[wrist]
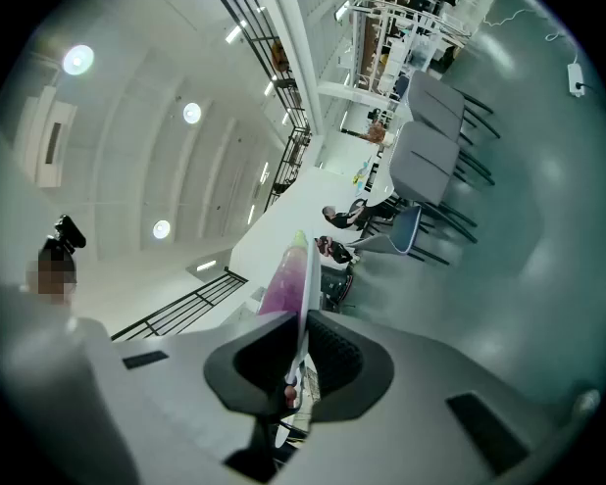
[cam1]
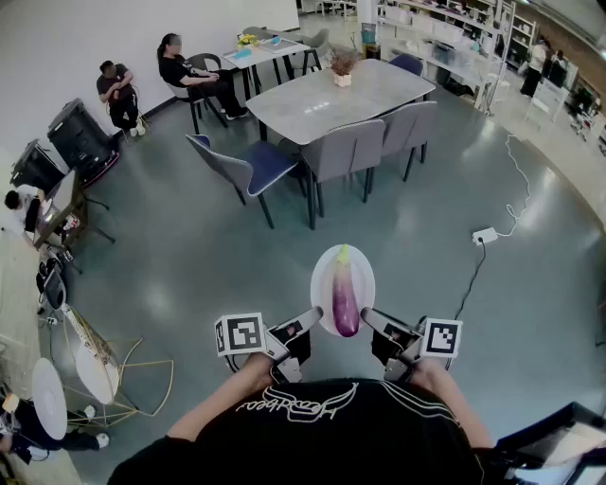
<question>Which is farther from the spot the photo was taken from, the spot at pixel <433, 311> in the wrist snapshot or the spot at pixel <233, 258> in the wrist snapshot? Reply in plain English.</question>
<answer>The spot at pixel <233, 258> in the wrist snapshot, I'd say.</answer>
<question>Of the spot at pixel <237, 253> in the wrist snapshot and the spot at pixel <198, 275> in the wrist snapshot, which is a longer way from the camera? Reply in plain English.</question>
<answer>The spot at pixel <198, 275> in the wrist snapshot is further away.</answer>
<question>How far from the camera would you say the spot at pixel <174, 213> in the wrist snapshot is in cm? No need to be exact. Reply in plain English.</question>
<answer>Its depth is about 442 centimeters.</answer>
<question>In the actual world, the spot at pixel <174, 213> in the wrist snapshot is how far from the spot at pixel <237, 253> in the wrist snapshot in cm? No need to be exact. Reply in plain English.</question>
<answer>I get 294 centimeters.</answer>
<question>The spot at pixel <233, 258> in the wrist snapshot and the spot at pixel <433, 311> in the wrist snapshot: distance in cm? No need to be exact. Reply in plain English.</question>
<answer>My estimate is 516 centimeters.</answer>
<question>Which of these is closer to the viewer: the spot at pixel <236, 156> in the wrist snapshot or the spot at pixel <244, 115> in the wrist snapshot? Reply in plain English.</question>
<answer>The spot at pixel <244, 115> in the wrist snapshot is nearer.</answer>
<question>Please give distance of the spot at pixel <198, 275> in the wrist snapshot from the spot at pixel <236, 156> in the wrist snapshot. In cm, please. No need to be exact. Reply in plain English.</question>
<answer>The distance is about 536 centimeters.</answer>
